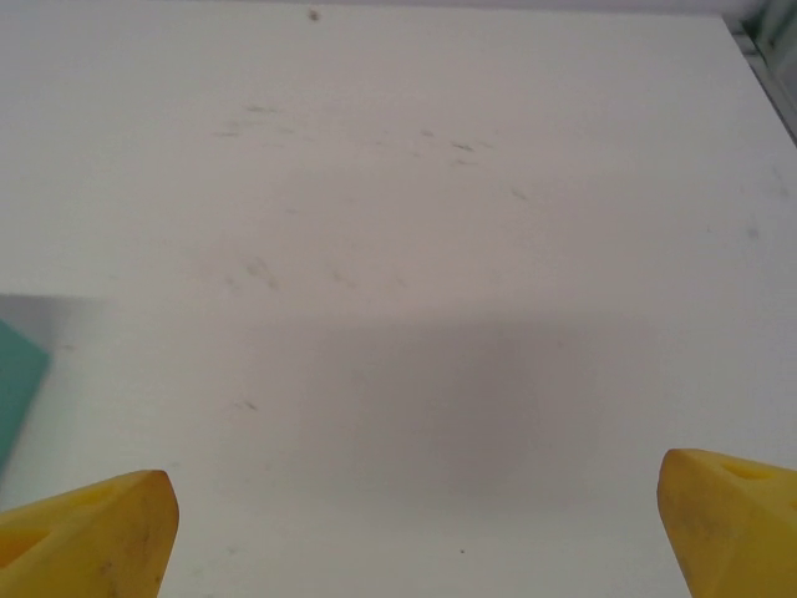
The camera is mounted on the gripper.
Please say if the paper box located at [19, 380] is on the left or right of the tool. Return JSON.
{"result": "left"}
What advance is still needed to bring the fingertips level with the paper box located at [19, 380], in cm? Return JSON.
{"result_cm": 11.4}
